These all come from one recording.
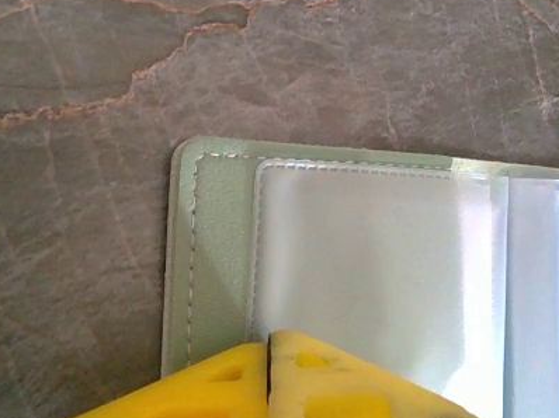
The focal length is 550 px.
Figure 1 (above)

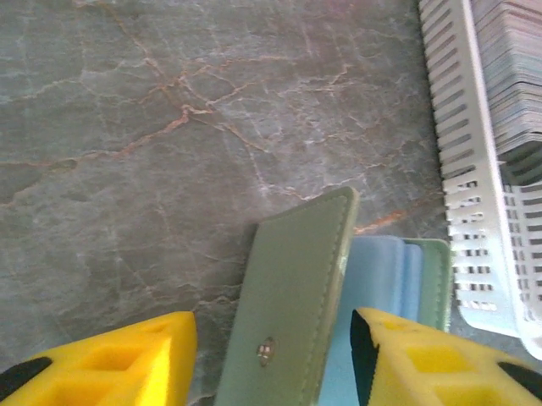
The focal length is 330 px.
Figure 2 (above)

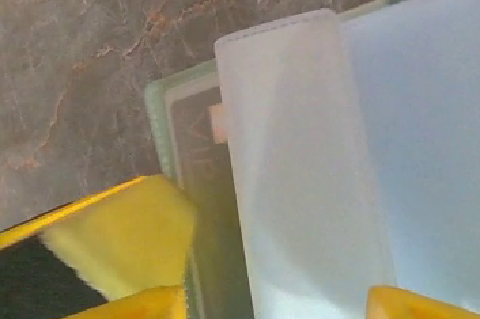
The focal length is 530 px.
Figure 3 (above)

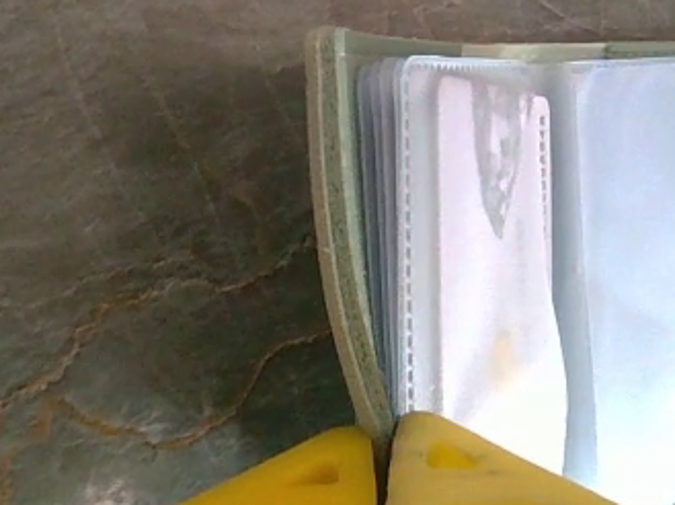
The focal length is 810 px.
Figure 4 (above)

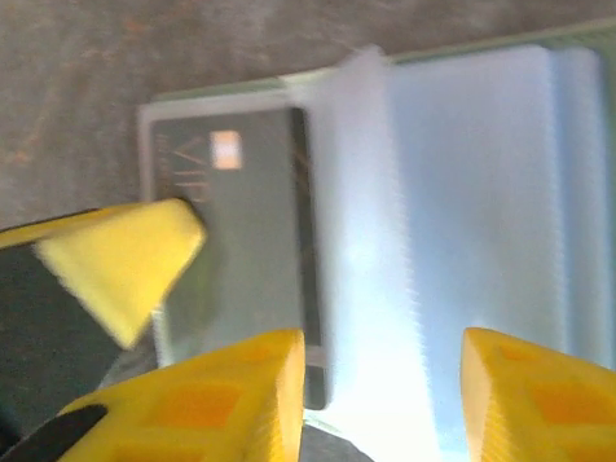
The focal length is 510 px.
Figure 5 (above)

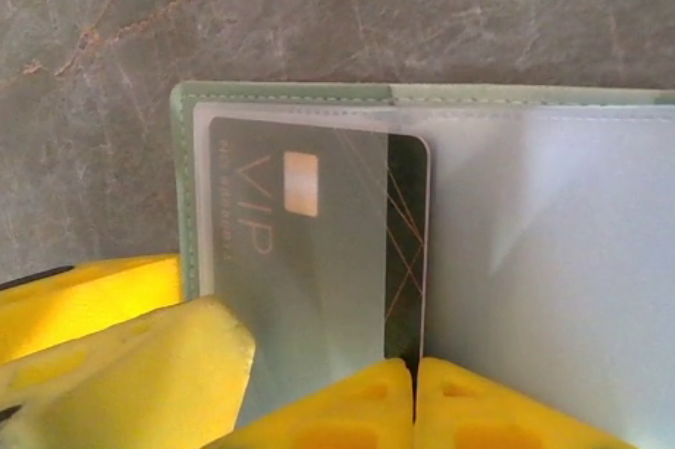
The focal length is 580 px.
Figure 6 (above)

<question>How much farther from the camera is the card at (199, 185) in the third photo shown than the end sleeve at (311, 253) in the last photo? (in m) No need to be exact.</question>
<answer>0.07</answer>
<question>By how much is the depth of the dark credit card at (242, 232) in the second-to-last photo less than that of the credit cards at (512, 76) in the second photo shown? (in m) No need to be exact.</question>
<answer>0.03</answer>
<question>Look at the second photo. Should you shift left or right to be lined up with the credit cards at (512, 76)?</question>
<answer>right</answer>
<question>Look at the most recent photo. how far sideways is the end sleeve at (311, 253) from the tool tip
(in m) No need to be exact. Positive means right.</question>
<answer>-0.02</answer>
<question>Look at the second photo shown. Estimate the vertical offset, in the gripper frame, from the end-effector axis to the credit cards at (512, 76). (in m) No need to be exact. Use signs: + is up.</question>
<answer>0.06</answer>
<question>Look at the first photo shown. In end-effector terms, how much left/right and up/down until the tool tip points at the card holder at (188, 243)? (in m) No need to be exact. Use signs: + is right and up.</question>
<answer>-0.02, 0.02</answer>
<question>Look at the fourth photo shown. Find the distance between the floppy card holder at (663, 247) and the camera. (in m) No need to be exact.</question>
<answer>0.17</answer>
